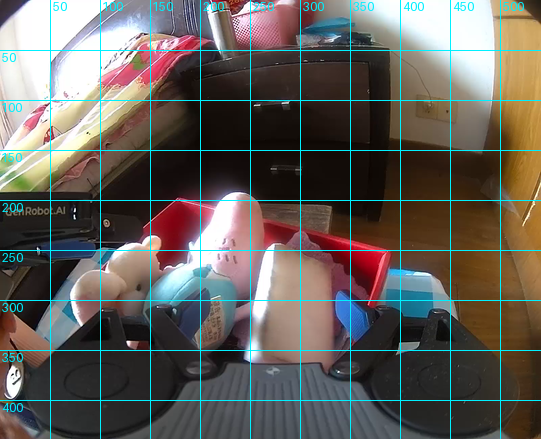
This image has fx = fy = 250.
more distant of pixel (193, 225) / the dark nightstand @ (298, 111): The dark nightstand @ (298, 111)
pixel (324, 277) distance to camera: 7.8 inches
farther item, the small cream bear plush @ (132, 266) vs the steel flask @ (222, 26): The steel flask
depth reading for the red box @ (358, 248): 8.4 inches
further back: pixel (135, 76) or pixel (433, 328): Pixel (135, 76)
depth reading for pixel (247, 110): 22.8 inches
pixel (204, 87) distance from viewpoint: 22.3 inches
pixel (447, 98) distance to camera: 25.7 inches
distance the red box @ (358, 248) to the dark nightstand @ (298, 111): 17.4 inches
